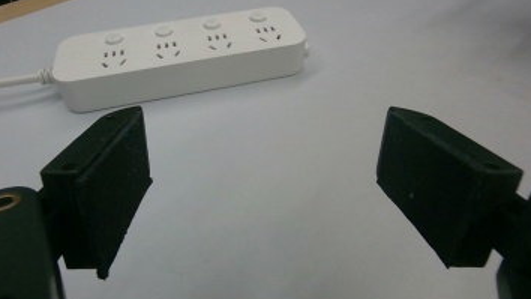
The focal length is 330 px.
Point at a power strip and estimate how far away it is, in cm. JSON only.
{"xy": [123, 66], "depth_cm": 24.9}
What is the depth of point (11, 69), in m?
0.303
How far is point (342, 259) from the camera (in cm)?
17.6
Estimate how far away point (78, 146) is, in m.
0.083
